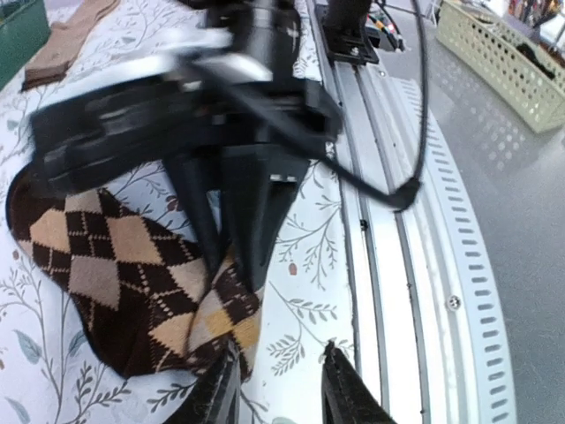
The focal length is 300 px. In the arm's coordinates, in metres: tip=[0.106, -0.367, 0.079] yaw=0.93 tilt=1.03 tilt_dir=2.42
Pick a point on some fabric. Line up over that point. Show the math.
Fabric: pixel (134, 278)
Going straight down, the gripper lands at: (265, 369)
Error right in the picture ≈ -0.080 m
Error up in the picture ≈ 0.045 m
Picture right, in the arm's axes = (cos(yaw), sin(yaw)) = (cos(0.93), sin(0.93)) = (0.598, 0.802)
Picture up, in the arm's axes = (-sin(yaw), cos(yaw)) = (-0.802, 0.598)
Move = error right × picture right + error up × picture up = -0.080 × (0.598, 0.802) + 0.045 × (-0.802, 0.598) = (-0.084, -0.037) m
Goal = tip + move = (0.106, -0.367) + (-0.084, -0.037) = (0.022, -0.404) m
Length of the move = √((-0.084)² + (-0.037)²) = 0.092 m
Lined up already (within 0.02 m)? 0.092 ≥ 0.02, so no
